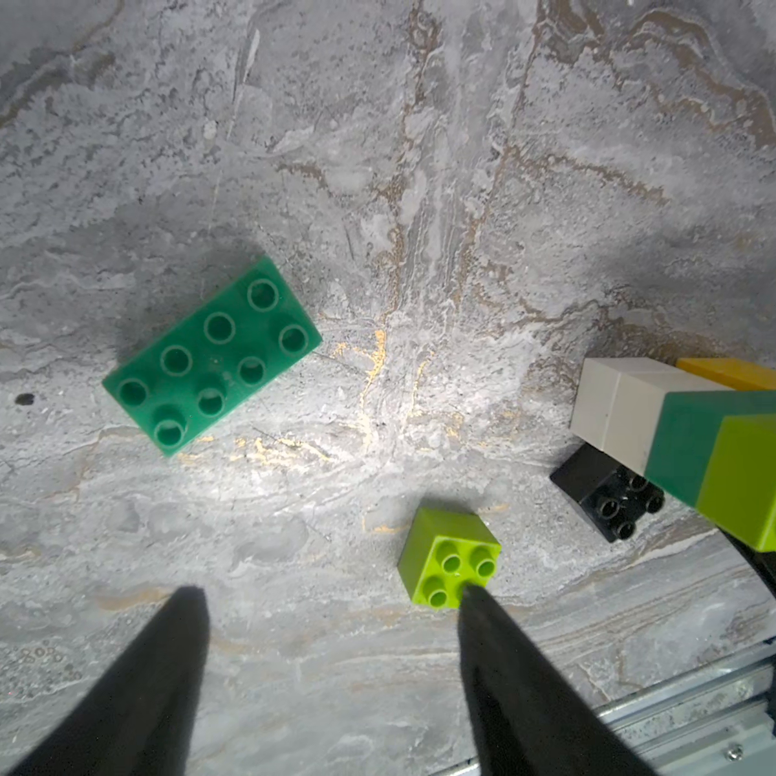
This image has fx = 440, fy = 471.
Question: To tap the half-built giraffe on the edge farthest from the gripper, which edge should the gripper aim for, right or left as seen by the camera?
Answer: right

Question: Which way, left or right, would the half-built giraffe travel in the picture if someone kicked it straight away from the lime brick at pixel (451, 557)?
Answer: right

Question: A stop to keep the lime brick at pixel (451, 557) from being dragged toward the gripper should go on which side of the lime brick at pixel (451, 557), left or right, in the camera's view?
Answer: left

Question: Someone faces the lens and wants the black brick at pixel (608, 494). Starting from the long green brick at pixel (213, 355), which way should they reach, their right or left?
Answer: left

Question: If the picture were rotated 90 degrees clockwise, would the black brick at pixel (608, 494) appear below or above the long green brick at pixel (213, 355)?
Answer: below

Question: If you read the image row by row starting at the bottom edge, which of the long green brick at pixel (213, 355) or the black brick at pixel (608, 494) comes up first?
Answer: the black brick

